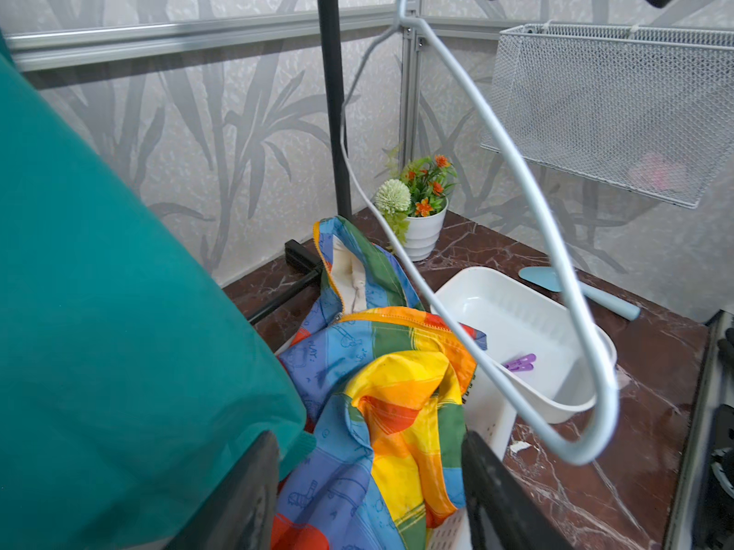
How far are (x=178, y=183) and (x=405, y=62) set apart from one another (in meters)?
0.573

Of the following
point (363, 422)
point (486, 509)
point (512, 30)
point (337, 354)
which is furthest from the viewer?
point (512, 30)

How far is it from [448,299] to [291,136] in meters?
0.438

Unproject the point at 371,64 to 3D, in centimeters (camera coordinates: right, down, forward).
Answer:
(1.0, -44.0, 69.0)

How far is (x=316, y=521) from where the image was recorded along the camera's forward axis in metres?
0.230

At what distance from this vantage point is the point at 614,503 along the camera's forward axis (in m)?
0.354

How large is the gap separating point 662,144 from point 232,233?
750mm

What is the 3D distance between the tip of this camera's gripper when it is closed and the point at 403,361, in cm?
20.7

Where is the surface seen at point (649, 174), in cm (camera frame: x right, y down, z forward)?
(43.2, -14.3, 46.3)

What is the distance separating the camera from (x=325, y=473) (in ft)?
0.882

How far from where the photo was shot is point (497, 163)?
72.7cm

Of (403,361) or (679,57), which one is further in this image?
(679,57)

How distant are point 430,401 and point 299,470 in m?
0.131

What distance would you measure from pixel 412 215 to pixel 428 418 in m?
0.385

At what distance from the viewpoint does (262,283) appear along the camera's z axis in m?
0.631

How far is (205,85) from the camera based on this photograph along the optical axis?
0.493m

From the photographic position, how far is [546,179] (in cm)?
66.4

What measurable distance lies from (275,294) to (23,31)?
437mm

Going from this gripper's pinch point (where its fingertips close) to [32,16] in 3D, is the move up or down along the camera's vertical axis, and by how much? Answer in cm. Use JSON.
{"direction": "up", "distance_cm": 32.0}

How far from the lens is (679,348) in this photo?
49.7cm

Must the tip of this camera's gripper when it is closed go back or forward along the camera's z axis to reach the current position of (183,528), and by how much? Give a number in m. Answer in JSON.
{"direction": "back", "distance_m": 0.034}

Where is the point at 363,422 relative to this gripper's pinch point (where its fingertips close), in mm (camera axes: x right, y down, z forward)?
(-5, 79, 193)

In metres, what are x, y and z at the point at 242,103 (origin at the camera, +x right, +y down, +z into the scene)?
(-0.216, -0.281, 0.543)

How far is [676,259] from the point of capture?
22.08 inches

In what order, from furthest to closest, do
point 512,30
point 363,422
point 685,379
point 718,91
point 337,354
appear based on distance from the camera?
1. point 512,30
2. point 685,379
3. point 718,91
4. point 337,354
5. point 363,422

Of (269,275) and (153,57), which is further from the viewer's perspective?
(269,275)

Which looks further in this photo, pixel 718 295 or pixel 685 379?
pixel 718 295
